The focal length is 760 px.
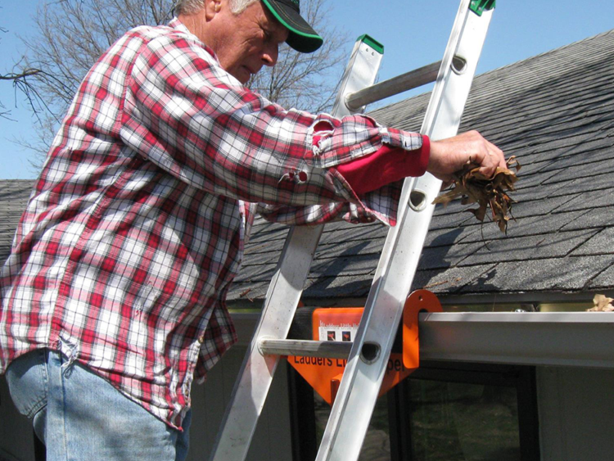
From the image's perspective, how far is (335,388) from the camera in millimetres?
2213

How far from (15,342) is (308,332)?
1162 mm

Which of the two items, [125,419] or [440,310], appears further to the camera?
[440,310]

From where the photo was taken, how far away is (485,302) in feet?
7.25

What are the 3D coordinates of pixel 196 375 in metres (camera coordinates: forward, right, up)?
(2.11, -0.30, -0.40)

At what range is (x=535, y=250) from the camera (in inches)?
94.2

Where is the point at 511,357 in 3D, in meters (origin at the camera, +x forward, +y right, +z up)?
(2.01, 0.54, -0.34)

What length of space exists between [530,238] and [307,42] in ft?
3.35

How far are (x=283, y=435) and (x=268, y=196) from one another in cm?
311

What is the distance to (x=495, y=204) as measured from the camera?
186cm

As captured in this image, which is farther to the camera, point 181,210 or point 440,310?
point 440,310

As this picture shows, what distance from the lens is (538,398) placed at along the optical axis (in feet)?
9.52

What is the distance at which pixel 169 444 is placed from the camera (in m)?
1.81

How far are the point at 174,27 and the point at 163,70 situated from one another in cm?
35

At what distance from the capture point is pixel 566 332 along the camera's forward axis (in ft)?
5.99

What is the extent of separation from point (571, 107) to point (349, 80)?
7.44ft

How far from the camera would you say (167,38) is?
68.1 inches

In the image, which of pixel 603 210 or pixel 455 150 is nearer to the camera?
pixel 455 150

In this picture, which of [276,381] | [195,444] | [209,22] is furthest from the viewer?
[195,444]

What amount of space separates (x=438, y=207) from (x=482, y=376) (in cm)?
80

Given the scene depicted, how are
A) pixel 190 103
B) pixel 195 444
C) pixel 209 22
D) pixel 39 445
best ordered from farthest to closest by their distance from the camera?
pixel 39 445, pixel 195 444, pixel 209 22, pixel 190 103

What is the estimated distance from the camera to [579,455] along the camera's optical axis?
2.72 m

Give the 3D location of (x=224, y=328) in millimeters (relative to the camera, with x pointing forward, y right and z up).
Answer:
(2082, -223, -266)
